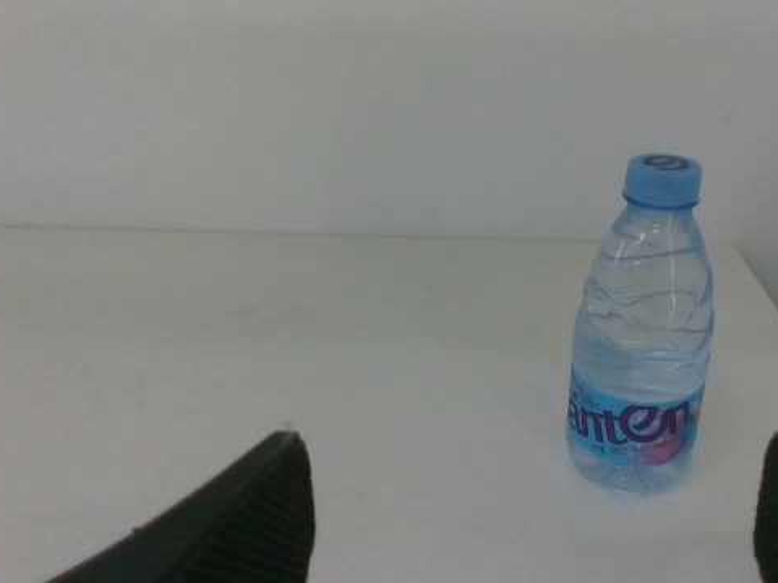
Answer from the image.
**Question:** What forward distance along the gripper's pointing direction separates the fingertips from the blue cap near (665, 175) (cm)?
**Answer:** around 20.2 cm

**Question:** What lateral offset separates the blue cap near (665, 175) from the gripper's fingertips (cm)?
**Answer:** 6.2 cm to the right

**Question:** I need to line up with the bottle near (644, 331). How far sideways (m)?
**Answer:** 0.059 m to the right

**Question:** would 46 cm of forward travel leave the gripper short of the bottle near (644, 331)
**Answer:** nope

